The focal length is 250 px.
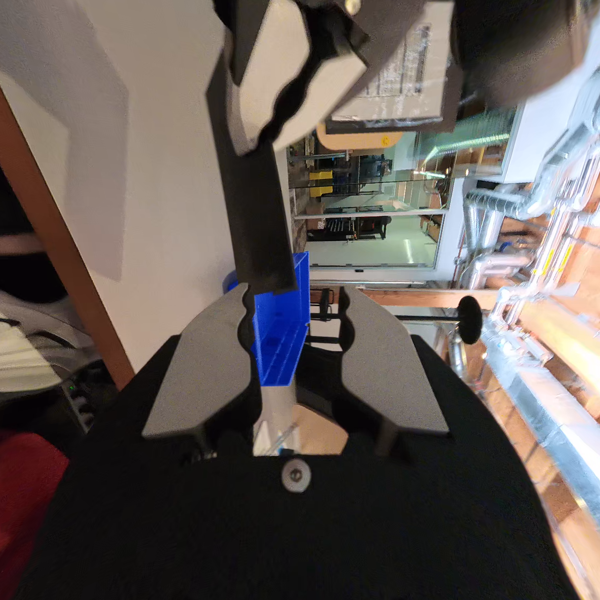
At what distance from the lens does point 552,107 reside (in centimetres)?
218.7

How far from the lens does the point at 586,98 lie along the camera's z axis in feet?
6.69

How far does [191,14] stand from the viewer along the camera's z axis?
322mm

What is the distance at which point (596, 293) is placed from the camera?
2612 mm

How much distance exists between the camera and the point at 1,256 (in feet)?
0.88

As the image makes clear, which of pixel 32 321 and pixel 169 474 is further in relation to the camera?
pixel 32 321

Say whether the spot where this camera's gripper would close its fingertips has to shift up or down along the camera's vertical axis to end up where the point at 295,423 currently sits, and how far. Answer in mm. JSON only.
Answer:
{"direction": "down", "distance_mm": 395}

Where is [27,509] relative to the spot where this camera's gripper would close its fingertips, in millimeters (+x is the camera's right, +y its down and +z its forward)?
(-731, 571, 532)

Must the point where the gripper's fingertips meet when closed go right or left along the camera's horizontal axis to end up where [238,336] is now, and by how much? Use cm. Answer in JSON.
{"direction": "left", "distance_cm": 2.1}

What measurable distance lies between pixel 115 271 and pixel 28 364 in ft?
0.48

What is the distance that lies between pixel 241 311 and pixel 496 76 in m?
0.11

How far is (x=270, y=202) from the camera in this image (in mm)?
170

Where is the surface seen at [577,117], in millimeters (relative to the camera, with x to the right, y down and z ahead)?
(2334, -1532, 2118)

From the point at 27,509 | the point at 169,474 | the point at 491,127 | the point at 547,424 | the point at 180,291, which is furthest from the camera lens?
the point at 491,127

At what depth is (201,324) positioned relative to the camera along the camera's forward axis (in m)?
0.10

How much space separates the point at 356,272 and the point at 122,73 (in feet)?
14.73

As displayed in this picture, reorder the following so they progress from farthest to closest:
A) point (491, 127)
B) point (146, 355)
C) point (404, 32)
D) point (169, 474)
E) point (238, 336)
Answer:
point (491, 127) > point (146, 355) > point (404, 32) > point (238, 336) > point (169, 474)

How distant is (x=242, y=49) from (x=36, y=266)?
1.075ft

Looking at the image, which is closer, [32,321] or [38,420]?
[32,321]

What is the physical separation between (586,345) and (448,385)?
10.419ft

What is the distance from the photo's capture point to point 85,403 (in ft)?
2.71

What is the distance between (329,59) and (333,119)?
1.905ft

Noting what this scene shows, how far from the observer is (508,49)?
64 mm

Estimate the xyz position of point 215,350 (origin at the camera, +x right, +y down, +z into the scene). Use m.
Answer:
(-0.029, 0.017, 0.086)

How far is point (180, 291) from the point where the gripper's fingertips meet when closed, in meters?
0.23

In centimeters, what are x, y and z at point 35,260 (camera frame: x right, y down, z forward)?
(-29.8, -4.4, 28.4)

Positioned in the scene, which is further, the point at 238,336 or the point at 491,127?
the point at 491,127
